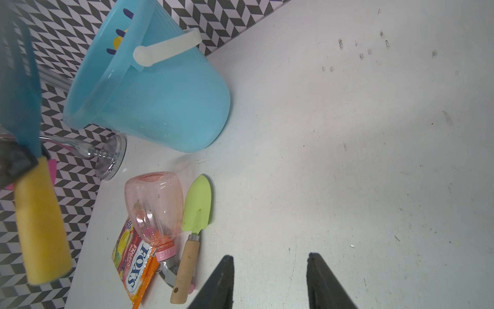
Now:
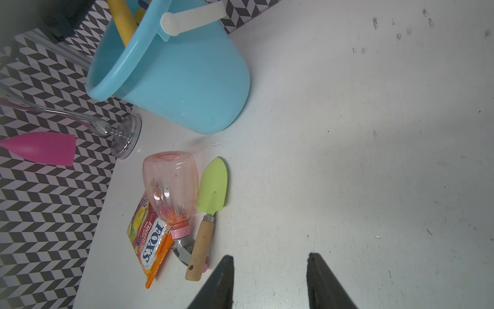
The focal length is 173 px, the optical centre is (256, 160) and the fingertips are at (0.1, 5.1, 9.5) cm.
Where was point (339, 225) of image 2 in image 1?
[317, 236]
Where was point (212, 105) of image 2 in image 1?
[193, 125]
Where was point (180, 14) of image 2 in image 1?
[153, 46]
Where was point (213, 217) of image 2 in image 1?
[198, 235]
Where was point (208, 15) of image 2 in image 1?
[182, 44]
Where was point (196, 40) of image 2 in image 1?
[172, 67]
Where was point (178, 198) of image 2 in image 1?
[162, 219]
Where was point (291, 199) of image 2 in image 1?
[272, 213]
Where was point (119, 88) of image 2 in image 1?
[97, 115]
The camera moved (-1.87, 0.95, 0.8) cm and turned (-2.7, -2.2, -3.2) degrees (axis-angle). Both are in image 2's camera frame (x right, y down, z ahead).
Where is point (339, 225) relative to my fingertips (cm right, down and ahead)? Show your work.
Same point in image 1: (317, 236)
Lens distortion: small
With the camera's turn undone = (317, 236) rotated by (2.7, 2.2, 3.2) degrees = (319, 231)
Parallax in x = 319 - 339 = -20 px
Pixels from centre = 319 - 256 = 63 px
Depth = (focal length · move right - pixels from centre · move ahead) / parallax = (173 · (-1.87) - 63 · 0.8) / (-20) = (-323.51 - 50.4) / (-20) = -373.91 / (-20) = 18.7 cm
Right of the camera ≈ 8.9 cm
Down from the camera ≈ 6.6 cm
From the fingertips = (right, down, depth) - fingertips = (8.9, 6.6, 18.7) - (0.1, 5.1, 9.5) = (8.8, 1.5, 9.2) cm
Between the fingers? no
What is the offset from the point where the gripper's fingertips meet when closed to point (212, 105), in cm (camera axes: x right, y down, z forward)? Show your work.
Same point in image 1: (193, 125)
Lens distortion: small
With the camera's turn undone = (193, 125) rotated by (2.7, 2.2, 3.2) degrees = (202, 114)
Parallax in x = 202 - 212 = -10 px
Pixels from centre = 202 - 256 = -54 px
Depth = (focal length · move right - pixels from centre · move ahead) / parallax = (173 · (-1.87) - (-54) · 0.8) / (-10) = (-323.51 - (-43.2)) / (-10) = -280.31 / (-10) = 28.0 cm
Right of the camera ≈ -7.1 cm
Down from the camera ≈ -8.3 cm
From the fingertips = (right, down, depth) - fingertips = (-7.1, -8.3, 28.0) - (0.1, 5.1, 9.5) = (-7.2, -13.4, 18.5) cm
Between the fingers? no
